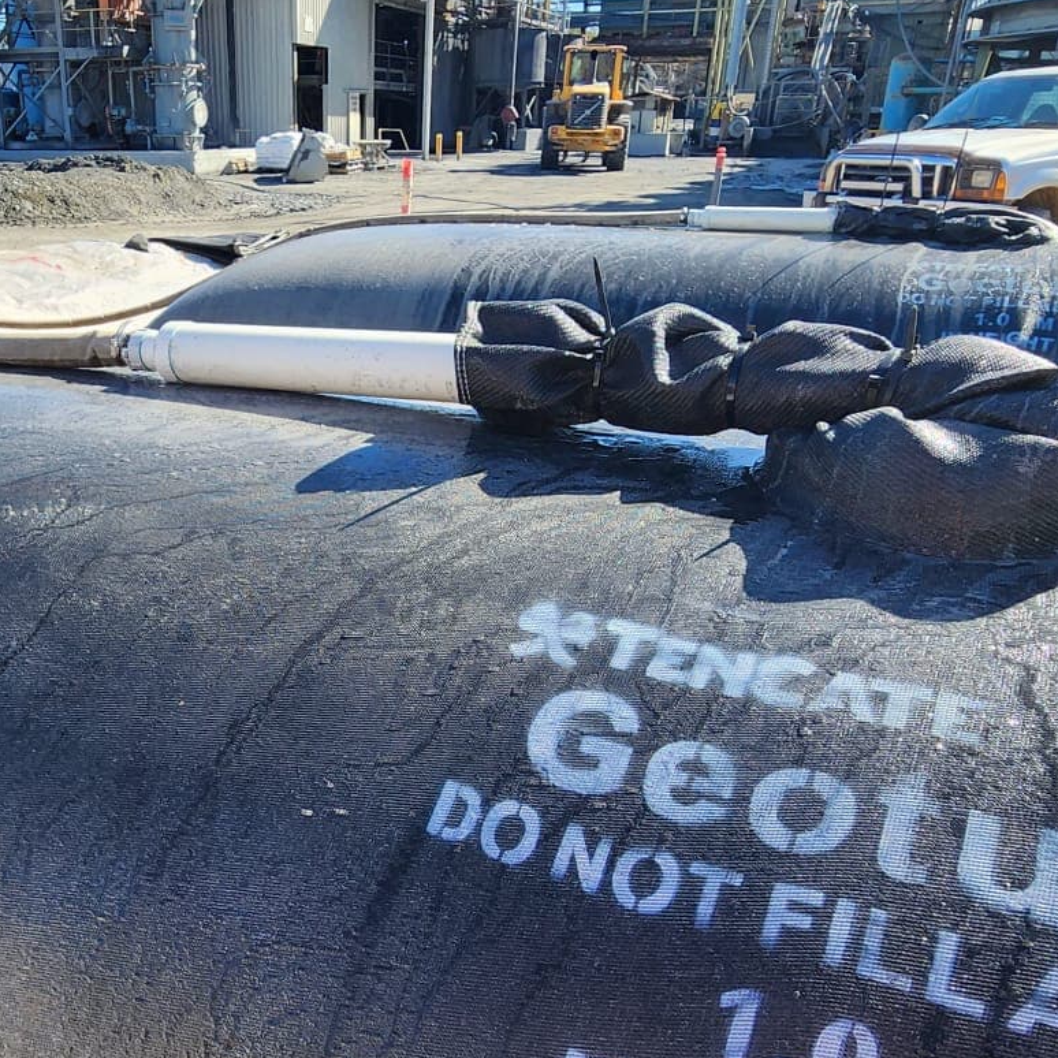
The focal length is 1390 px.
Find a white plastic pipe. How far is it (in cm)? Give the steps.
Location: (298, 358)
Endpoints: (126, 347), (454, 369)
Apparent size = √((454 − 126)² + (369 − 347)²) = 329 px
True size ≈ 85.8 cm
Depth = focal length × true size ÷ apparent size = 1390 × 85.8 ÷ 329 = 362.5 cm
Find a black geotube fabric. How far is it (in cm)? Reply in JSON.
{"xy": [839, 421], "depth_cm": 281.1}
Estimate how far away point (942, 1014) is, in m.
2.196
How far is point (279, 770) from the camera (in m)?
2.625
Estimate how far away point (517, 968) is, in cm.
237.1
